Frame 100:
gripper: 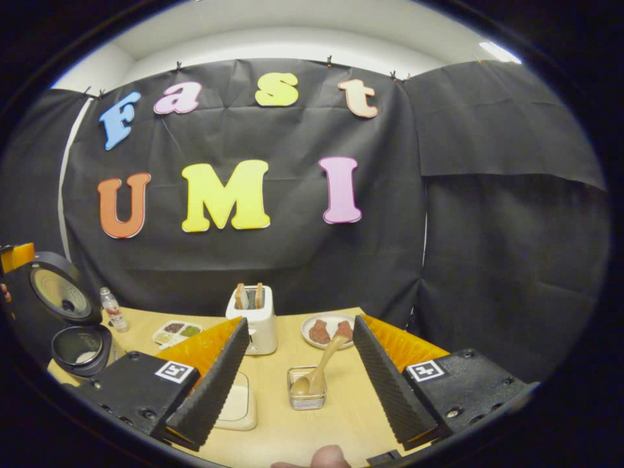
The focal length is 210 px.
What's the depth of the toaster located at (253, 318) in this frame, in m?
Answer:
0.471
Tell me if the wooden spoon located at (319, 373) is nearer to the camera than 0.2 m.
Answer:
no
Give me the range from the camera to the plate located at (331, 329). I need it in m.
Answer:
0.627
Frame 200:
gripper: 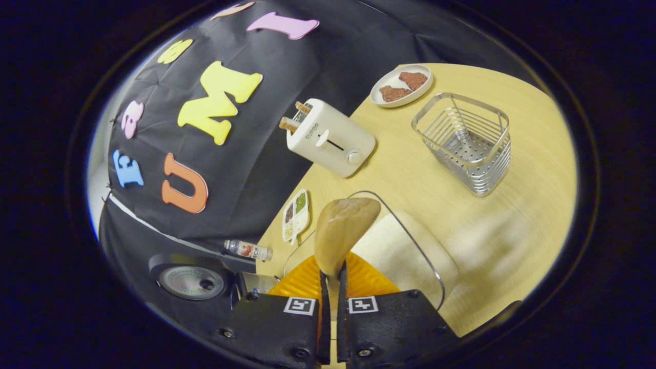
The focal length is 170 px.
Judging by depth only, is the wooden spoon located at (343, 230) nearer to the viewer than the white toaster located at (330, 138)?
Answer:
yes
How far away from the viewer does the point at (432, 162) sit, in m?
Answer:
0.228
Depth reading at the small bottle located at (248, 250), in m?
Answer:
0.510
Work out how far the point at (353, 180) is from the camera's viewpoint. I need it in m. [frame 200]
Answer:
0.378
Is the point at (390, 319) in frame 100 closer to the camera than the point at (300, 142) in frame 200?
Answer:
no
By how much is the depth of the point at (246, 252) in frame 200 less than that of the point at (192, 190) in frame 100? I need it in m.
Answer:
0.233
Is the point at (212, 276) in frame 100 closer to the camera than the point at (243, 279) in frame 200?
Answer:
no
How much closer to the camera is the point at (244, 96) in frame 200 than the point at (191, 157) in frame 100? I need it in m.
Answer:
0.232
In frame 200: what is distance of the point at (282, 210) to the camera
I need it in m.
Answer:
0.671
